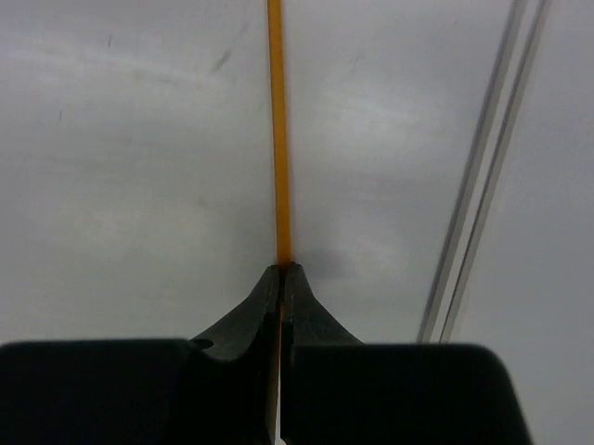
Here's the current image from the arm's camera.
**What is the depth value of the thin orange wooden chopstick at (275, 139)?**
5.1 inches.

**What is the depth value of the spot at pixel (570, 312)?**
6.4 inches.

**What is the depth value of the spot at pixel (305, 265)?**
5.9 inches.

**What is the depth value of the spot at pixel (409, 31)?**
4.6 inches.

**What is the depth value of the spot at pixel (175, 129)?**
5.0 inches.

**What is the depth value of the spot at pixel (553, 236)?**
5.8 inches.

